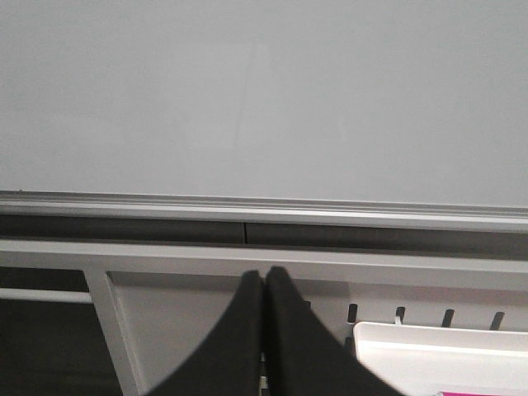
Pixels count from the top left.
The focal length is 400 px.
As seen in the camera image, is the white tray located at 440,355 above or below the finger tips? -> below
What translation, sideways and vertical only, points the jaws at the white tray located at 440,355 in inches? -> 6.0 inches right, 7.4 inches down
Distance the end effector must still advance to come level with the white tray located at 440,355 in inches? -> about 7.1 inches
